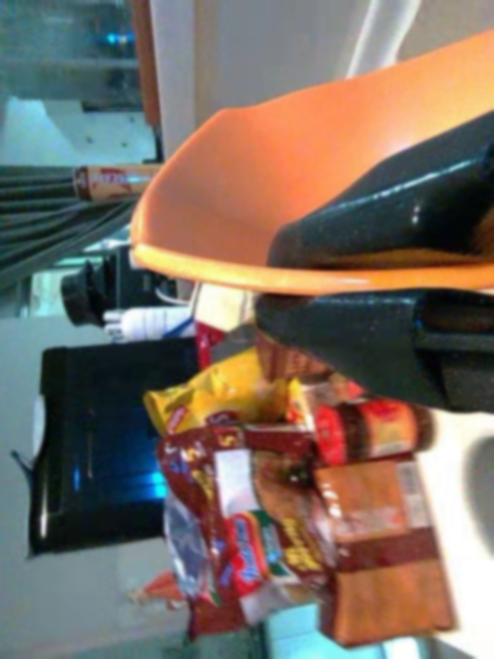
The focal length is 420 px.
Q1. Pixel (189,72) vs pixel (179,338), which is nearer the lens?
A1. Pixel (189,72)

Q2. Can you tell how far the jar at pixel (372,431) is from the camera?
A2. 41.9 cm

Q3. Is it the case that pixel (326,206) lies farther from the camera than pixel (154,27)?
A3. No

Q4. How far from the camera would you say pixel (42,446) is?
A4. 61.8 cm

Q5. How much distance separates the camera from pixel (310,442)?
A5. 46.4 cm

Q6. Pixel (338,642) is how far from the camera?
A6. 40.3 cm

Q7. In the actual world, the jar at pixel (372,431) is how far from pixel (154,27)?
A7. 41.8 cm

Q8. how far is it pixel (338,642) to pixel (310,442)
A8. 18.6 cm

